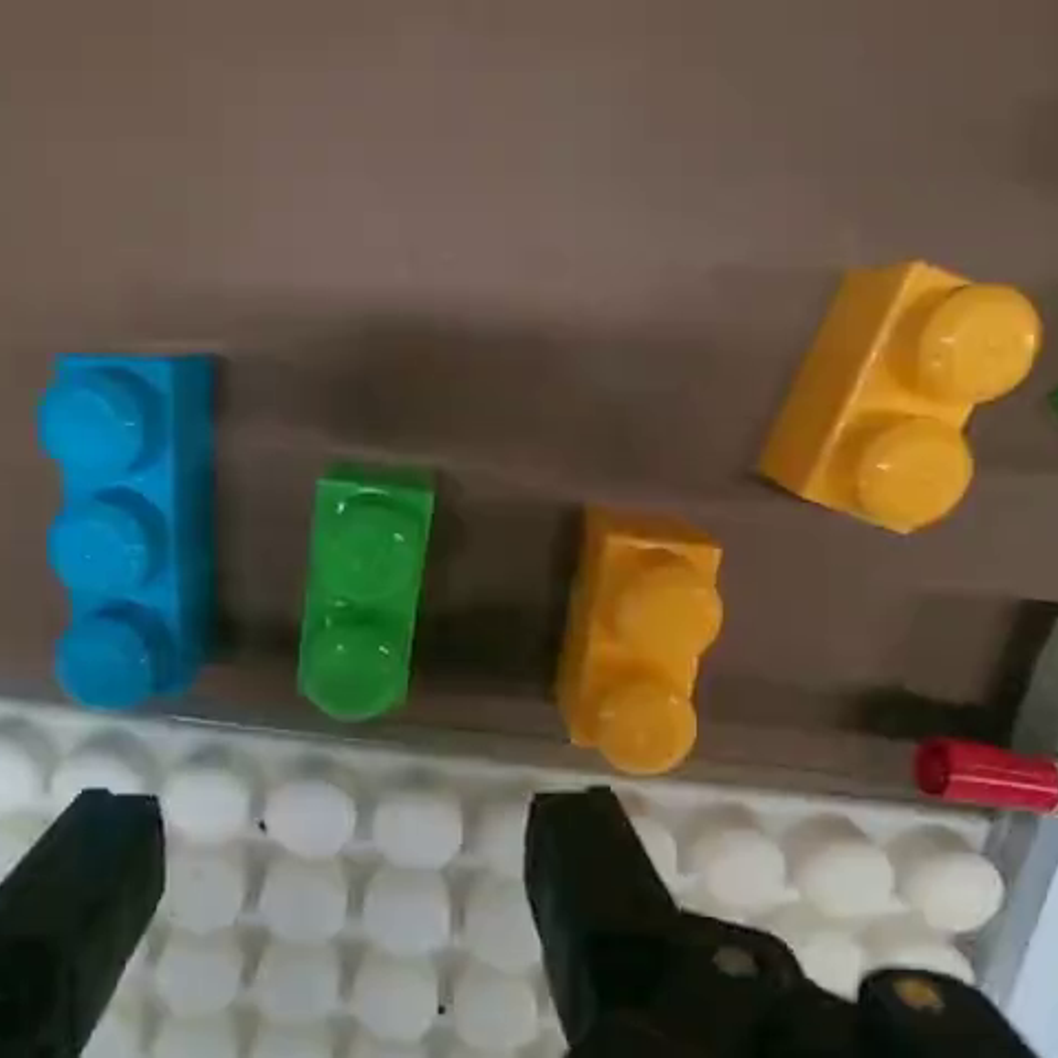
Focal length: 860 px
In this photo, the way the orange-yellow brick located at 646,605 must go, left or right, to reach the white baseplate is left.
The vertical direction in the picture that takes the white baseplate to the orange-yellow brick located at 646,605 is up.
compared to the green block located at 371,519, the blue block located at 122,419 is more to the left in this shot.
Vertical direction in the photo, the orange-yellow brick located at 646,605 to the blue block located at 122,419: up.
